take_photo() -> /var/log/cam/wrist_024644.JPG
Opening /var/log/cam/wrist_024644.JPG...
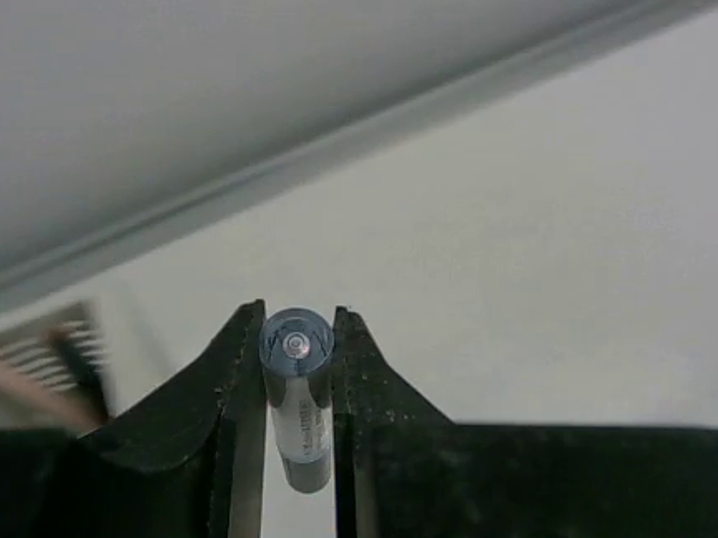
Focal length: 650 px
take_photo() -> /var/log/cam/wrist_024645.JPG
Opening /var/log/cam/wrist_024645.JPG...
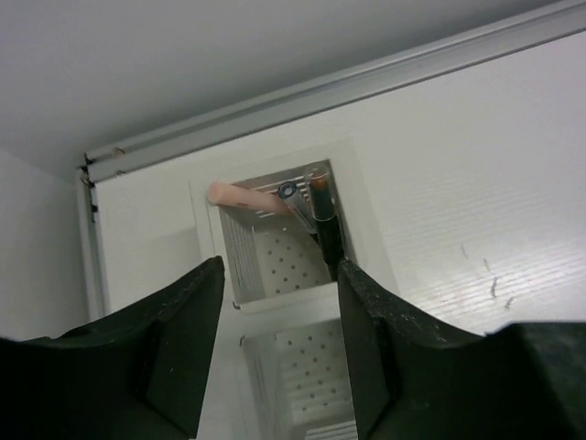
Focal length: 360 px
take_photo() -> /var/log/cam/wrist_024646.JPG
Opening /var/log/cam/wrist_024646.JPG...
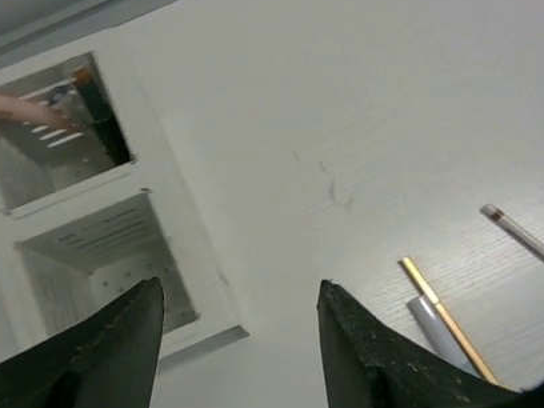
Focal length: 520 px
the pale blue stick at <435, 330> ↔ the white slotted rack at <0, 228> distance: 291 mm.
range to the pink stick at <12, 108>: 300 mm.
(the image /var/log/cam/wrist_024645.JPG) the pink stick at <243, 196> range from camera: 224 mm.
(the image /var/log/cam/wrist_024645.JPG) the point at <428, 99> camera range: 363 mm.
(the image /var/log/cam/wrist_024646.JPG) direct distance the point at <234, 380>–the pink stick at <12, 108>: 230 mm.
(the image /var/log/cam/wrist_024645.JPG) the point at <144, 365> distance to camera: 75 mm.
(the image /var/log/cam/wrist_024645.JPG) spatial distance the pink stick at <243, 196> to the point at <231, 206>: 22 mm.
